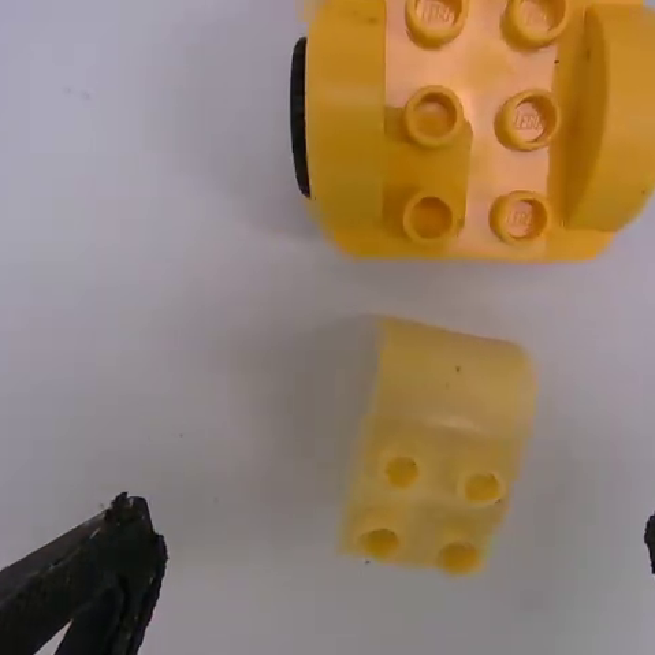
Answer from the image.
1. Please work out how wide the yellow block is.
About 3.1 cm, judging by the image.
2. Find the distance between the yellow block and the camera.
The camera is 9.9 cm from the yellow block.
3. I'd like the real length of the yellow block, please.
Around 4.9 cm long.
